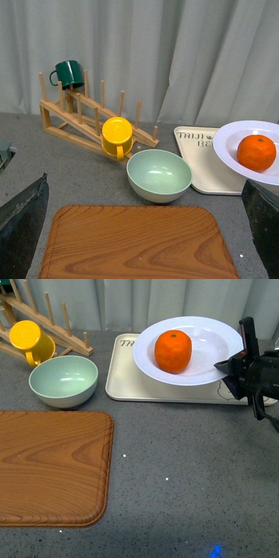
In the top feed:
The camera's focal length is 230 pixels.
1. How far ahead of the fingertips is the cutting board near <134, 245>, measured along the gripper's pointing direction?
~172 millimetres
